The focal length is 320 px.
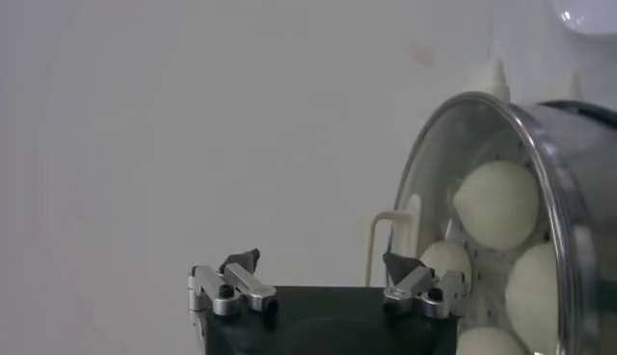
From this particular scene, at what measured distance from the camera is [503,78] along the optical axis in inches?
23.35

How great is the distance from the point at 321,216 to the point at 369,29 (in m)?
0.373

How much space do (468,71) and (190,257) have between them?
63.6 centimetres

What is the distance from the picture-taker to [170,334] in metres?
0.572

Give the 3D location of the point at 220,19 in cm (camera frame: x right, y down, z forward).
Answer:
(-17.2, -30.4, 60.4)

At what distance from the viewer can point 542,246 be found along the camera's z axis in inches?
10.08

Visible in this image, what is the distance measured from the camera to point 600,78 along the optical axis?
39.2 centimetres

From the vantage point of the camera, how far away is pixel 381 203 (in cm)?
59.8

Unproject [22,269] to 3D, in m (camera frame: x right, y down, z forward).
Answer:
(-0.524, 0.165, 0.572)

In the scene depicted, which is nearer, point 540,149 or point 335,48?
point 540,149

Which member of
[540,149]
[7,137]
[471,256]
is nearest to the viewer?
[540,149]

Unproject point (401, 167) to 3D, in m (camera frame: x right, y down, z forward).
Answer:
(0.172, -0.021, 0.596)

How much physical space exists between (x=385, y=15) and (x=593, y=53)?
0.342 meters

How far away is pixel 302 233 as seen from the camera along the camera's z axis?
1.941 ft

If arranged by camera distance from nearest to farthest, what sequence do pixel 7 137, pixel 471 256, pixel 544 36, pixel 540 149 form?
pixel 540 149
pixel 471 256
pixel 544 36
pixel 7 137

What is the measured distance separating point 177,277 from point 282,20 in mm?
522

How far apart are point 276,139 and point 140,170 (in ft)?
0.853

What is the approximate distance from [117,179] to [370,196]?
0.475m

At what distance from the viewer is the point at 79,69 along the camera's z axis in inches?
23.18

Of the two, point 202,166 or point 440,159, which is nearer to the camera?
point 440,159

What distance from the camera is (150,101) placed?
0.594 meters

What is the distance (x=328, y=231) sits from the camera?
593mm
